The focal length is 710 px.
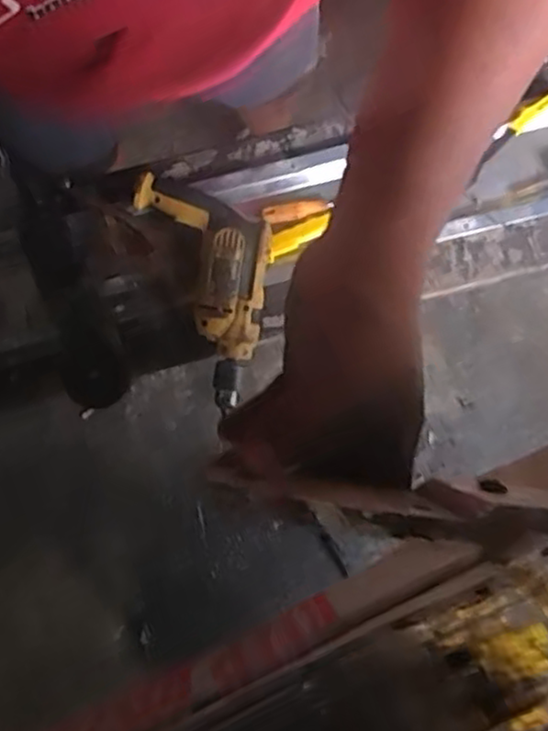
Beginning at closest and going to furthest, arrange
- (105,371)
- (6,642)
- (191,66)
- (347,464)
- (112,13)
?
(112,13), (347,464), (191,66), (105,371), (6,642)

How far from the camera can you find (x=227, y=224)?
0.84 metres

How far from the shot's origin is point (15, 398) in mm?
903

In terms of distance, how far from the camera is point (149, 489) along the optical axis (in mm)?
1350

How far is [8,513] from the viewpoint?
1.35m

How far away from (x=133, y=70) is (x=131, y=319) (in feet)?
1.69

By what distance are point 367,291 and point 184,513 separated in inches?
41.92

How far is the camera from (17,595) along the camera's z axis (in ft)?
4.30

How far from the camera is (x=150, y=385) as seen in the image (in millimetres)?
1357

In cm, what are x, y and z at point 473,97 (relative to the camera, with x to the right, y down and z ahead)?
(9.2, -12.5, 32.5)

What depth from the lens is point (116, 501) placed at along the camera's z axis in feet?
4.44

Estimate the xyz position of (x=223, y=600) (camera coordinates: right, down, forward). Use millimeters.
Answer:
(-96, 412, 1324)

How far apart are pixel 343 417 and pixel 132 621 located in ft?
3.55

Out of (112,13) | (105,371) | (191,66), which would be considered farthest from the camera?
(105,371)

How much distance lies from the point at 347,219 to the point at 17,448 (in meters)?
1.17

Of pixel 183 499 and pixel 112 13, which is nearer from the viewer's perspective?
pixel 112 13

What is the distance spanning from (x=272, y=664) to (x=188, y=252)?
1.807ft

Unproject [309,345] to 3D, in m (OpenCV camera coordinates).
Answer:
(0.018, -0.012, 0.374)

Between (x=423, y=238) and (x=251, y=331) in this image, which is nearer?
(x=423, y=238)

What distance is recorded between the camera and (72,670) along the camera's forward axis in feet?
4.14

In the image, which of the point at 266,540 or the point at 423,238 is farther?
the point at 266,540

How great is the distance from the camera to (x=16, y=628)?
4.236 feet

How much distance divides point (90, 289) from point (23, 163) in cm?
18.3
